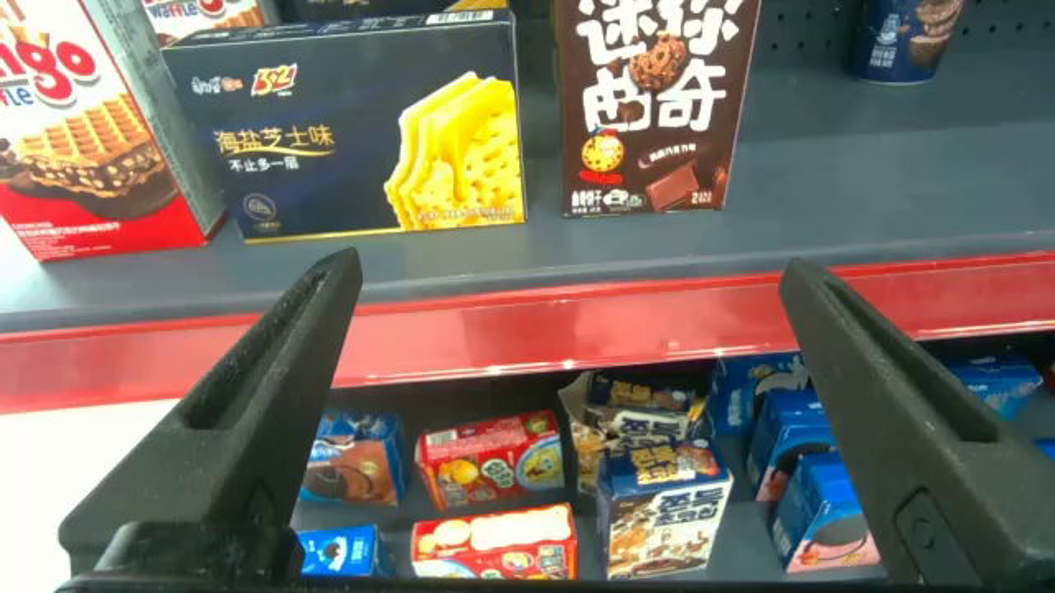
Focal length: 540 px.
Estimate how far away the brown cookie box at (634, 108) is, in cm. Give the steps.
Physical size: about 9.1 cm
Edge pixels: (561, 108), (740, 108)
Apparent size = 740 - 561 = 179 px
Depth = focal length * physical size / apparent size = 540 * 9.1 / 179 = 27.5 cm
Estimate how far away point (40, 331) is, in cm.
24.4
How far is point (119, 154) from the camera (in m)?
0.261
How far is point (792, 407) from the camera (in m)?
0.528
